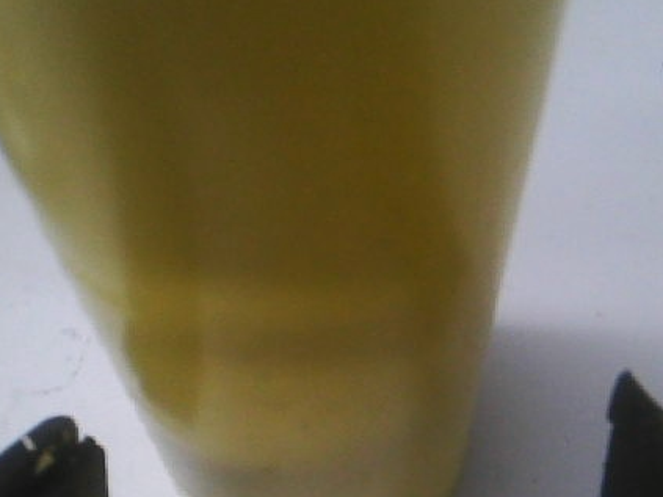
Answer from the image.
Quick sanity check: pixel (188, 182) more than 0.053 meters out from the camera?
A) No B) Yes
B

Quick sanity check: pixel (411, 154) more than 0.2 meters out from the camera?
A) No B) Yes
A

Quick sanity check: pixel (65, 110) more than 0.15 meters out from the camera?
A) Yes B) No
B

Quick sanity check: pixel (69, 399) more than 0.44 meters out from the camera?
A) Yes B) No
B

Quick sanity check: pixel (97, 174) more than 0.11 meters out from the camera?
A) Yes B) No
B

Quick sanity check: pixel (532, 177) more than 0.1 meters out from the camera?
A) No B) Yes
B

